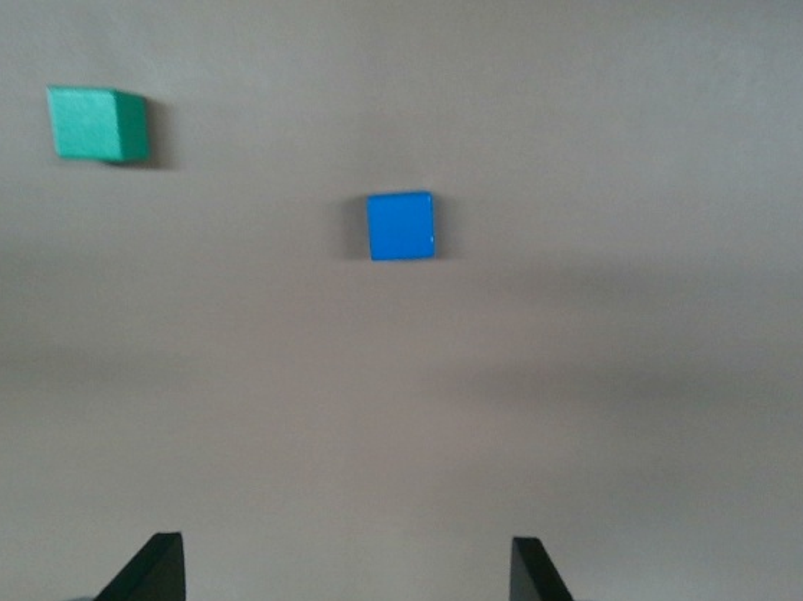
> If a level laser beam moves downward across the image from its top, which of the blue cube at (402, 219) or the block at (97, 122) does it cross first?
the block
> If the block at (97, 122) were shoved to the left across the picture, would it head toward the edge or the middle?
the edge
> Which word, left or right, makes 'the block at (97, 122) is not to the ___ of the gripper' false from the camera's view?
left
